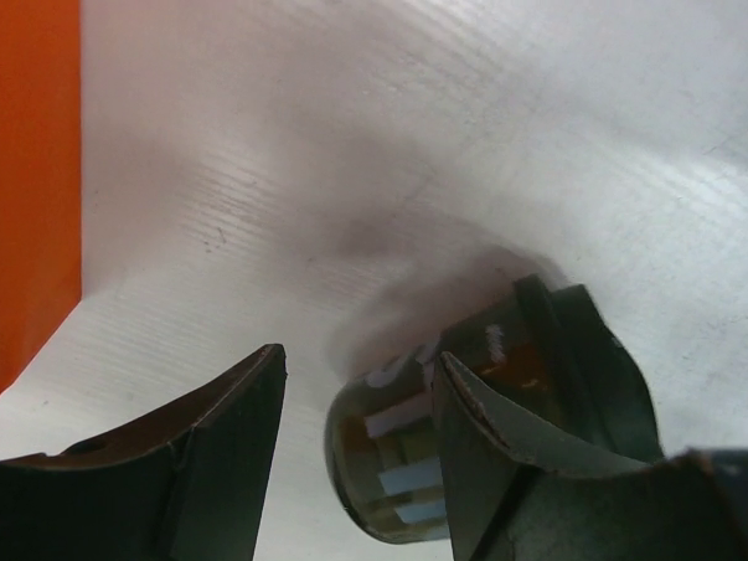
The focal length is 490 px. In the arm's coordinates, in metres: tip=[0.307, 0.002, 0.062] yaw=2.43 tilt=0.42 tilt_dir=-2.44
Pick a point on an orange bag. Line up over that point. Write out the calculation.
Orange bag: at (30, 40)
Going straight down, the gripper lands at: (353, 287)
Offset right in the picture ≈ -0.083 m
Offset up in the picture ≈ 0.087 m
Picture right, in the arm's axes = (cos(yaw), sin(yaw)) = (cos(2.43), sin(2.43)) = (-0.757, 0.653)
Picture up, in the arm's axes = (-sin(yaw), cos(yaw)) = (-0.653, -0.757)
Move = offset right × picture right + offset up × picture up = -0.083 × (-0.757, 0.653) + 0.087 × (-0.653, -0.757) = (0.006, -0.120) m
Target = tip + move = (0.307, 0.002) + (0.006, -0.120) = (0.313, -0.118) m
Length of the move = √(0.006² + (-0.120)²) = 0.120 m
Lined up before moving (within 0.02 m)? 0.120 ≥ 0.02, so no
